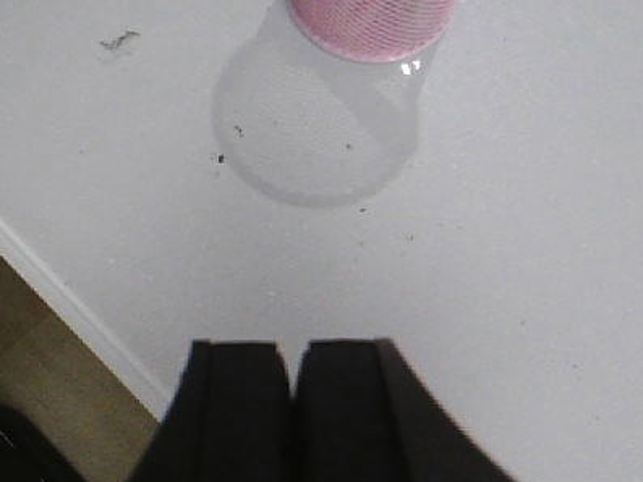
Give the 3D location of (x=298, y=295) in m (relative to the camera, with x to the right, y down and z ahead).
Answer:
(-0.009, 0.022, 0.329)

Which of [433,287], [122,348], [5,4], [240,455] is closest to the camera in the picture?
[240,455]

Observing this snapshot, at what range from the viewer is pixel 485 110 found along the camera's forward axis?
366 millimetres

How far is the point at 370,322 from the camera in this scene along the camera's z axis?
32.9 cm

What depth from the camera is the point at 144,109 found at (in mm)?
349

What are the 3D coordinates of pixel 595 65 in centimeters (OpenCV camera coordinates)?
(12.8, -8.3, 37.9)

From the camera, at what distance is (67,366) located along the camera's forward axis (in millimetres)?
1038

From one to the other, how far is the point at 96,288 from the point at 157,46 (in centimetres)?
11.7

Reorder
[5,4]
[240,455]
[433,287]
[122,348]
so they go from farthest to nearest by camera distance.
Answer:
1. [5,4]
2. [433,287]
3. [122,348]
4. [240,455]

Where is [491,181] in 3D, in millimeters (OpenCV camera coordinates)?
(75, -26, 354)

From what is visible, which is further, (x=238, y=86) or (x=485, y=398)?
(x=238, y=86)

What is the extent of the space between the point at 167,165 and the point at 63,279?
6.4cm

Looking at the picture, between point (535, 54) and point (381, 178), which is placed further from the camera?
point (535, 54)

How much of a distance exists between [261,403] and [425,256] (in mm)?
246

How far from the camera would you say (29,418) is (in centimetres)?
101.1

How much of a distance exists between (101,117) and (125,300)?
0.084 metres

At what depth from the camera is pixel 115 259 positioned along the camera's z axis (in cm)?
32.6

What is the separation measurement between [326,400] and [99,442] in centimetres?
98.0

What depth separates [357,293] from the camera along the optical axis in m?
0.332

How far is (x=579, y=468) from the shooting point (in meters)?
0.320

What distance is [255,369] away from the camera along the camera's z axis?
4.28 inches

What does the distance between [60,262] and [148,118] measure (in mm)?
74

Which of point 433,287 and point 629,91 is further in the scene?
point 629,91
